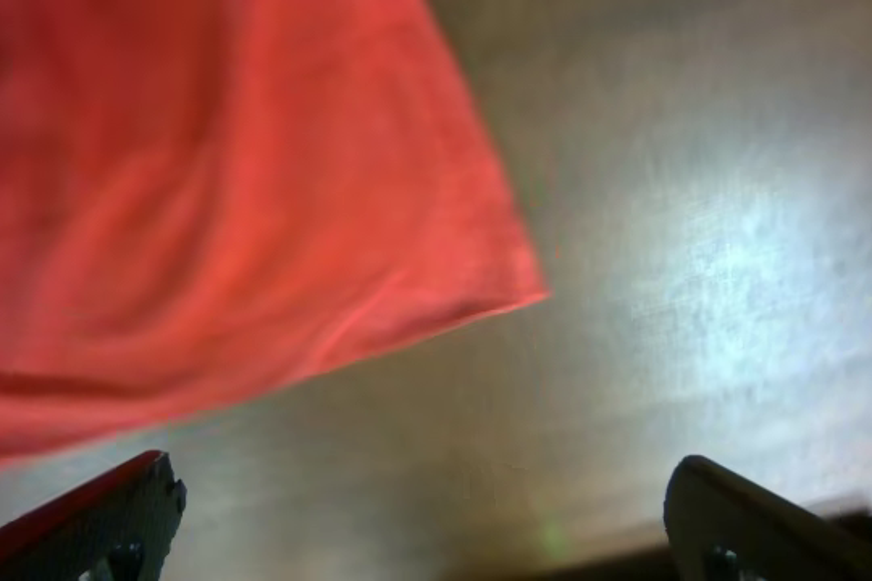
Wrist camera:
Report the horizontal and vertical correction that brings the gripper in line with the red fabric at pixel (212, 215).
[a] left 0.097 meters, then up 0.002 meters [b] right 0.097 meters, then up 0.002 meters
=> [a] left 0.097 meters, then up 0.002 meters
how far do I still have to push forward to be even with the red fabric
[a] 0.295 meters [b] 0.046 meters [c] 0.159 meters [d] 0.086 meters
=> [c] 0.159 meters
